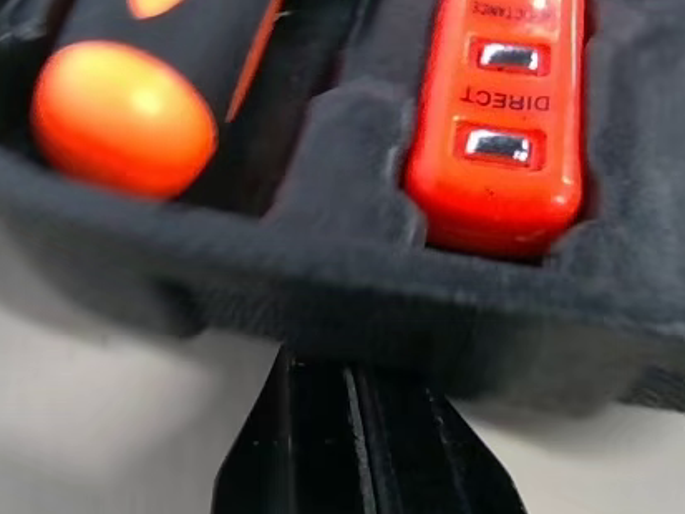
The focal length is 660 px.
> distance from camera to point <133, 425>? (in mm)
94 millimetres
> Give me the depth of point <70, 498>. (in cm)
8.7 centimetres
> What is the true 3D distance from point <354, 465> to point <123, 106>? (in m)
0.052 metres
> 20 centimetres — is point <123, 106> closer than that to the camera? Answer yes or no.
yes
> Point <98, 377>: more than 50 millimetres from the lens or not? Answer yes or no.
yes
